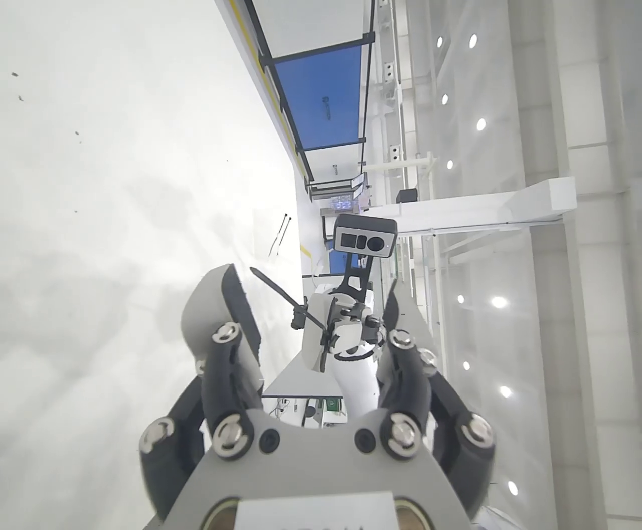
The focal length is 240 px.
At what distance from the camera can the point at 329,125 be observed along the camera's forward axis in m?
2.623

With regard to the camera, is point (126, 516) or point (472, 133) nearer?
point (126, 516)

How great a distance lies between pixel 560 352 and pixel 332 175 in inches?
146.60

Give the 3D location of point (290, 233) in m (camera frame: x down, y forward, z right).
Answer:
(-0.131, 0.636, -0.077)

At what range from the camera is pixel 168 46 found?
0.219m

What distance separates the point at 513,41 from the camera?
2.743 m

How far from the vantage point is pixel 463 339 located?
13.041ft

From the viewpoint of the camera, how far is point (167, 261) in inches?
8.20

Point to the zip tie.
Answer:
[272, 285]

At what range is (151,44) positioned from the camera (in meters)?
0.199

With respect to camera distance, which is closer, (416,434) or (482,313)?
(416,434)

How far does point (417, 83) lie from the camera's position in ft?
13.507

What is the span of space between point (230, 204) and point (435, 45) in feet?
19.024

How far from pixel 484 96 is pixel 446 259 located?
254.0 cm

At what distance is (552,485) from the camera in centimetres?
249.0

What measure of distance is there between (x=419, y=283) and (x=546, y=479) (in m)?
3.290

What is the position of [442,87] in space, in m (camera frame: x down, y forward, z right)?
(-3.409, 3.948, 2.197)

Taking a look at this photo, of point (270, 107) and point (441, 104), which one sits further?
point (441, 104)
